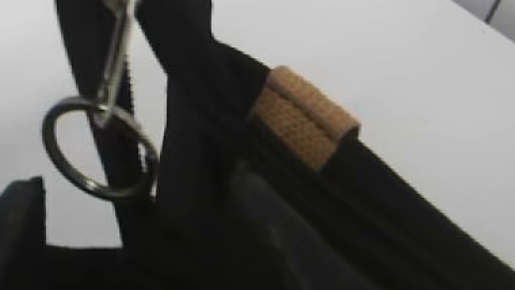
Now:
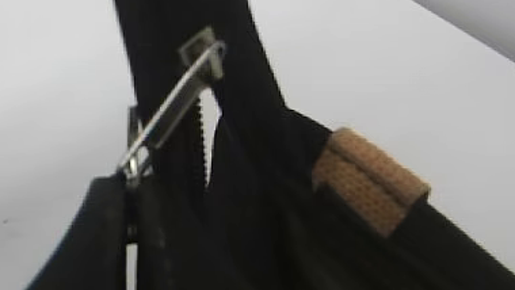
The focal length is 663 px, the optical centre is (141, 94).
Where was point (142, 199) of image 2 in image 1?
on the gripper
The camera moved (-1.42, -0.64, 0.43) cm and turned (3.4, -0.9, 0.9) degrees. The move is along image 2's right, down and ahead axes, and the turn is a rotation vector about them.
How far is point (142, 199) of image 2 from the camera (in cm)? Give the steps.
In image 1: it moves with the camera, so can't triangulate
Depth by eye ≈ 10.6 cm
